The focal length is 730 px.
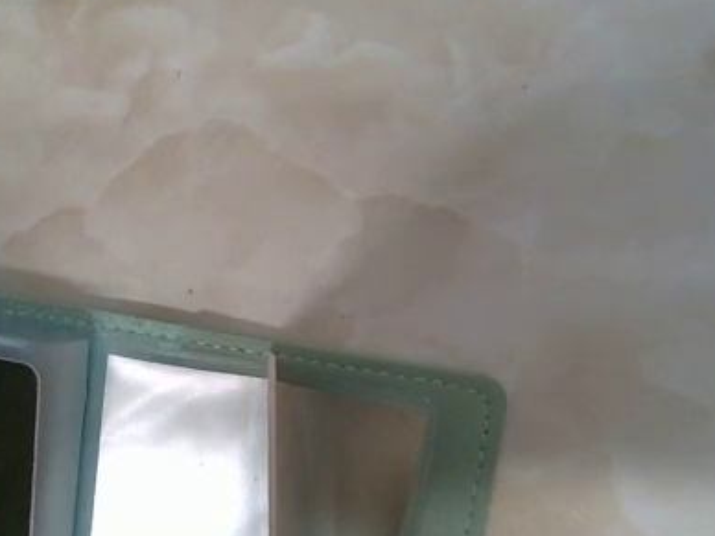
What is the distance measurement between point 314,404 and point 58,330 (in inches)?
2.01

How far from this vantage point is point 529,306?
0.126 m

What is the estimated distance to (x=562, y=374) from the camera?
4.96 inches

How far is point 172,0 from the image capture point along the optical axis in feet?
0.426

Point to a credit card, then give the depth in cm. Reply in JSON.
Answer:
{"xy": [271, 465], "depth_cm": 12.9}

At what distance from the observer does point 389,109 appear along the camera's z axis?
127mm

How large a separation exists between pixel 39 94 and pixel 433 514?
106 millimetres

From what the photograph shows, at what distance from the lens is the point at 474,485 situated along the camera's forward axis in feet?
0.419

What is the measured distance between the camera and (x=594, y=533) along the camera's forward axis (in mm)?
127

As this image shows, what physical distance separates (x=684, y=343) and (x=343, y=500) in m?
0.063

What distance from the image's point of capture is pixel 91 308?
0.439 ft

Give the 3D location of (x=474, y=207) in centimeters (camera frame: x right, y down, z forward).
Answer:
(1.9, -1.0, 12.6)

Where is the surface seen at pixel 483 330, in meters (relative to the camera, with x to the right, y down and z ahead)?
(0.021, 0.011, 0.127)

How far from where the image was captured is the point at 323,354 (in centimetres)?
13.0

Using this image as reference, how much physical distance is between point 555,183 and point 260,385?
61mm
